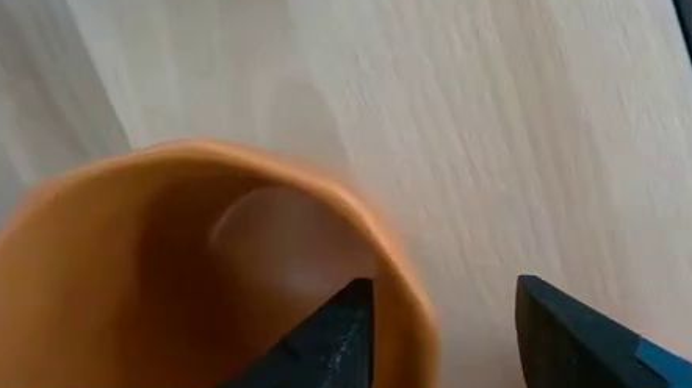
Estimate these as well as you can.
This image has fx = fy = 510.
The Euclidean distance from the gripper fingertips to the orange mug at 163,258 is 8.6 cm.
